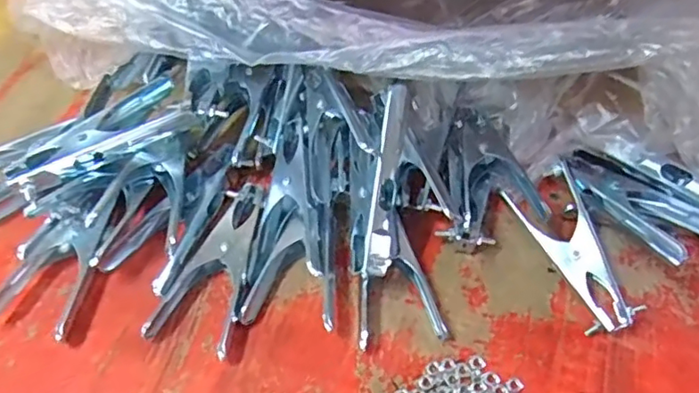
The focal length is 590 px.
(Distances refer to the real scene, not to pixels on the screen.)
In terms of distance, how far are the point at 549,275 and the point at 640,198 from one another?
0.317 feet

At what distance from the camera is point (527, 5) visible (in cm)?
41.7

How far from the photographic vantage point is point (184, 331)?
1.386 feet

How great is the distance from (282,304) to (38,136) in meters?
0.26

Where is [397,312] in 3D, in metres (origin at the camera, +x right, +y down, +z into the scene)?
(0.035, 0.084, 0.424)

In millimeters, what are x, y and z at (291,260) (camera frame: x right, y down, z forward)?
(-44, 49, 450)

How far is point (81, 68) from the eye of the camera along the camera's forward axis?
1.759ft

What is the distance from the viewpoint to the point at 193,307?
1.414ft

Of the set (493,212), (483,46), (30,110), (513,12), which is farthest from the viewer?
(30,110)

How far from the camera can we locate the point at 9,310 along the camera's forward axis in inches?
17.15

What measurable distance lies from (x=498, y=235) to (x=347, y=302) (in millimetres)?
130

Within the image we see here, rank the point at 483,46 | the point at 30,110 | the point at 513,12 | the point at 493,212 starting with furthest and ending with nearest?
the point at 30,110
the point at 493,212
the point at 513,12
the point at 483,46

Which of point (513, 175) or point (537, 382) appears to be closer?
point (537, 382)

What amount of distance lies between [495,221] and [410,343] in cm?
12.3

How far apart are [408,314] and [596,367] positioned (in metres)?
0.13

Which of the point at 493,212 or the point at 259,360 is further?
the point at 493,212

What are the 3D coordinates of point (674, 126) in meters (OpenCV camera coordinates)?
(0.226, -0.048, 0.396)

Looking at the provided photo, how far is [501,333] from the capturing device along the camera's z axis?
0.41 m

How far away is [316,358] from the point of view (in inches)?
16.01

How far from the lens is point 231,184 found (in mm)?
483

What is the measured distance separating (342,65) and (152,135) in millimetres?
161

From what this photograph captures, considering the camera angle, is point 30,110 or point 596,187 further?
point 30,110

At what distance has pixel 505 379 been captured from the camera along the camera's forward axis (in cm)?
39.3
